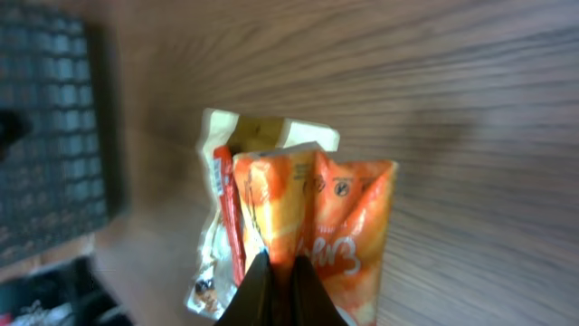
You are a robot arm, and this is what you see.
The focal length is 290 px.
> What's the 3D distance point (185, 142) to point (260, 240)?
roughly 29.5 cm
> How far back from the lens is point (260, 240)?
roughly 8.9 cm
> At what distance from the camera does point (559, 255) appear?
roughly 13.9 cm
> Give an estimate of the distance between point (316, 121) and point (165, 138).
roughly 25.2 cm
